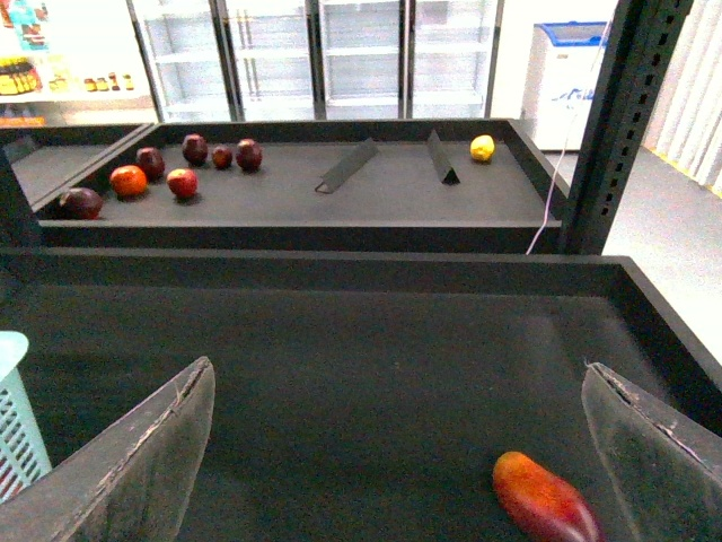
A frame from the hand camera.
<question>What's the distance from my viewpoint to the dark tabletop at pixel (372, 374)? Round it.</question>
<answer>65cm</answer>
<question>Which one is more distant from the lens: the surface at (387, 452) or the surface at (10, 422)?</question>
<answer>The surface at (387, 452)</answer>
<question>How far is the surface at (344, 488) from where the picture was taken? Round it.</question>
<answer>50cm</answer>
<question>Which sits closer to the camera, the surface at (202, 338) or the surface at (493, 428), in this frame?</question>
<answer>The surface at (493, 428)</answer>
<question>Let me know the depth of the surface at (640, 411). Round it.</question>
<answer>8cm</answer>
<question>For this image, determine the depth of the surface at (489, 433). Round it.</question>
<answer>56cm</answer>
